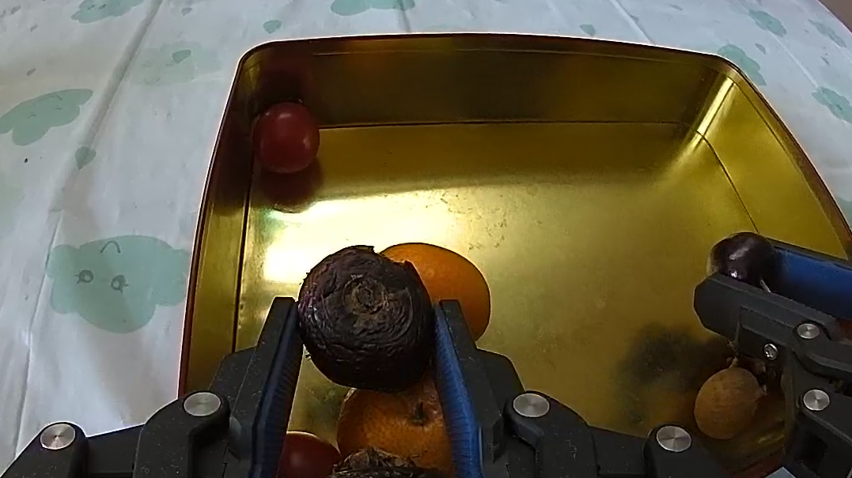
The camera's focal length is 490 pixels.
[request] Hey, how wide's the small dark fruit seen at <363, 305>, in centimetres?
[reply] 3.1 cm.
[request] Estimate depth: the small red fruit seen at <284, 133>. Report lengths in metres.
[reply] 0.190 m.
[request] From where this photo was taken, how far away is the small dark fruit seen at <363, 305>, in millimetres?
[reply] 109 mm.
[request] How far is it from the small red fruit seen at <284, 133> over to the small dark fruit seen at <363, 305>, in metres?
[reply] 0.099 m.
